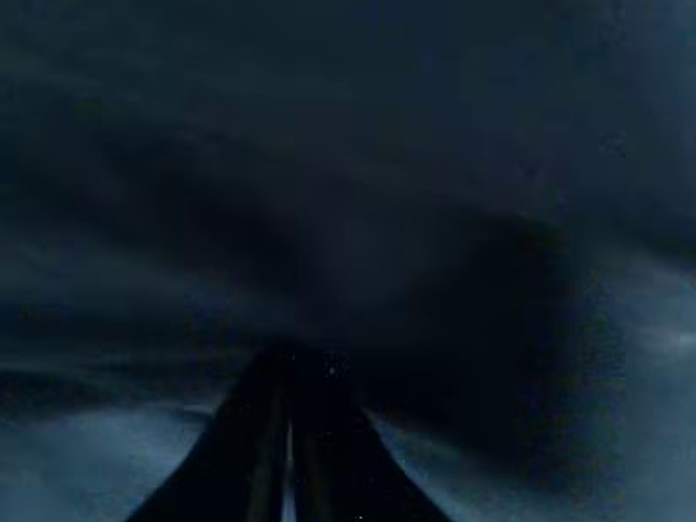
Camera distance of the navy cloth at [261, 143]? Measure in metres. 0.082 metres from the camera.
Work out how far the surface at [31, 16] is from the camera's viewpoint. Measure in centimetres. The depth is 7.7 centimetres.
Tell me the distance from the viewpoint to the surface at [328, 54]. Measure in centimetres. That's 7.8 centimetres.
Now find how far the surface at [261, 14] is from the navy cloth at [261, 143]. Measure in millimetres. approx 18 millimetres
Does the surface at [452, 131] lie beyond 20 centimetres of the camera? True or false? false
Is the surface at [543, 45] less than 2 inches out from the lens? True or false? false
